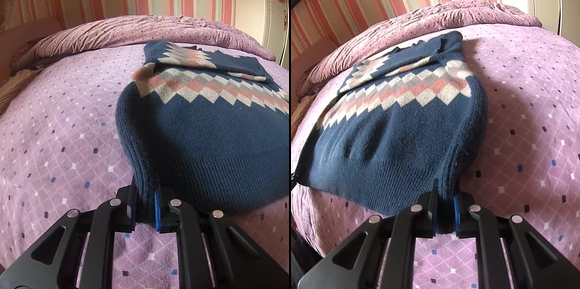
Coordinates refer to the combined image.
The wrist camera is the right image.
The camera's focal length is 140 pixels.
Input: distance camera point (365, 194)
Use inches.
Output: 6.5 inches from the camera.
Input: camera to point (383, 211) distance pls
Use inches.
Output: I'd say 5.7 inches.
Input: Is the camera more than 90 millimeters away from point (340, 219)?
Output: Yes.
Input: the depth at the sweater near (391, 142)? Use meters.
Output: 0.195 meters or so.
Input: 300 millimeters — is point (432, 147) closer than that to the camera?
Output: Yes.
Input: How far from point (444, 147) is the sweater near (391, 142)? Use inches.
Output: Straight line: 3.1 inches.
